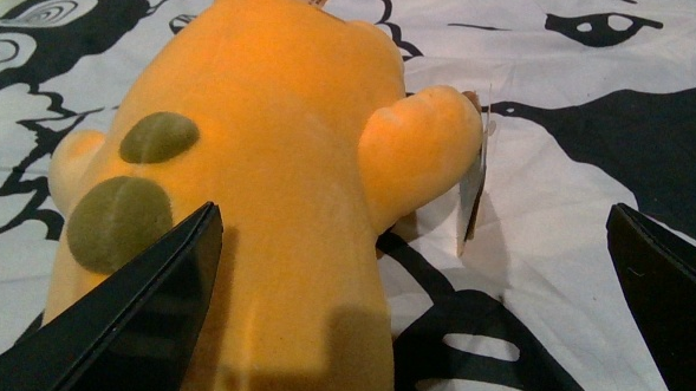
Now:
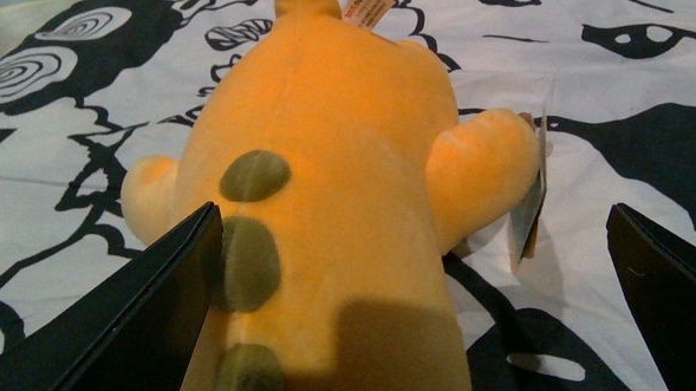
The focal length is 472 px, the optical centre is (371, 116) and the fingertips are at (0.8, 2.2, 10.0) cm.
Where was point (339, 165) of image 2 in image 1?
[255, 132]
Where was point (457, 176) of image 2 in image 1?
[391, 151]
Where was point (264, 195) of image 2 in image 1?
[163, 157]
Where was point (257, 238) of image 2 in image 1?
[144, 198]
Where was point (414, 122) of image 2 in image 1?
[349, 96]
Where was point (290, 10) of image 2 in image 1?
out of view
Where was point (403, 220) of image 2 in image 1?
[325, 191]
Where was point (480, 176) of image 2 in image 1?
[415, 152]
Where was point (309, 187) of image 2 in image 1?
[217, 151]
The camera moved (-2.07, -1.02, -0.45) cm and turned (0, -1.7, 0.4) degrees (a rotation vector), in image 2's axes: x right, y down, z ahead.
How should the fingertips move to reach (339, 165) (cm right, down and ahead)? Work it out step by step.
Same point in image 1: (255, 132)
Lens distortion: small
With the camera's turn undone = (255, 132) rotated by (0, 1.7, -0.4) degrees = (270, 133)
Parallax in x = 270 - 339 = -69 px
Pixels from centre = 270 - 371 = -101 px
Depth = (focal length * move right - pixels from centre * move ahead) / parallax = (472 * (-2.07) - (-101) * (-0.45)) / (-69) = (-977.04 - 45.45) / (-69) = -1022.49 / (-69) = 14.8 cm
Right of the camera = (x - centre x) * depth / focal length = (339 - 371) * 14.8 / 472 = -1.0 cm
Down from the camera = (y - centre y) * depth / focal length = (165 - 116) * 14.8 / 472 = 1.5 cm
From the fingertips = (right, down, depth) - fingertips = (-1.0, 1.5, 14.8) - (0.8, 2.2, 10.0) = (-1.8, -0.7, 4.8) cm
Between the fingers? no
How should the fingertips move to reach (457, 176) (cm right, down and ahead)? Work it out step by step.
Same point in image 1: (391, 151)
Lens distortion: small
With the camera's turn undone = (391, 151) rotated by (0, 1.7, -0.4) degrees = (405, 151)
Parallax in x = 405 - 457 = -52 px
Pixels from centre = 405 - 371 = 34 px
Depth = (focal length * move right - pixels from centre * move ahead) / parallax = (472 * (-2.07) - 34 * (-0.45)) / (-52) = (-977.04 - (-15.3)) / (-52) = -961.74 / (-52) = 18.5 cm
Right of the camera = (x - centre x) * depth / focal length = (457 - 371) * 18.5 / 472 = 3.4 cm
Down from the camera = (y - centre y) * depth / focal length = (176 - 116) * 18.5 / 472 = 2.4 cm
From the fingertips = (right, down, depth) - fingertips = (3.4, 2.4, 18.5) - (0.8, 2.2, 10.0) = (2.6, 0.2, 8.5) cm
Between the fingers? no
